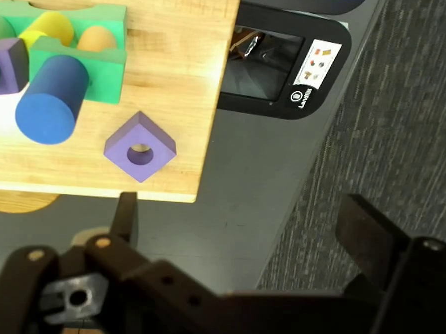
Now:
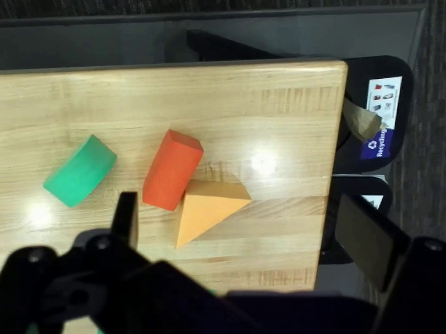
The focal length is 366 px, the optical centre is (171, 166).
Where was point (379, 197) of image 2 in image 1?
[338, 46]
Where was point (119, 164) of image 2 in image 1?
out of view
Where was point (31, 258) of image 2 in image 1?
on the gripper
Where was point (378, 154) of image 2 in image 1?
out of view
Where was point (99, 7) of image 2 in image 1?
out of view
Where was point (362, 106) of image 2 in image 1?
out of view
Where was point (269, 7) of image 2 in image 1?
out of view
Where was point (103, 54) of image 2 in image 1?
out of view
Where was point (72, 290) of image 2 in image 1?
on the gripper
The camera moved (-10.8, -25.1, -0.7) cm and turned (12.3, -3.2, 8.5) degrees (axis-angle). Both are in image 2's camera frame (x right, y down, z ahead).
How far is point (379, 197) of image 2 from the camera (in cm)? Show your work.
Same point in image 1: (338, 46)
Lens distortion: small
Without the rotation = (338, 46) rotated by (-12.3, 3.2, -8.5) degrees = (340, 103)
Disparity in y = 103 - 197 = -94 px
Pixels from centre = 103 - 166 = -63 px
Depth = (focal length * move down - pixels from centre * move ahead) / disparity = (366 * (-25.1) - (-63) * (-0.7)) / (-94) = (-9186.6 - 44.1) / (-94) = -9230.7 / (-94) = 98.2 cm
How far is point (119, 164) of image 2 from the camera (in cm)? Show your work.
Same point in image 1: out of view, so can't triangulate
Depth: about 40.8 cm
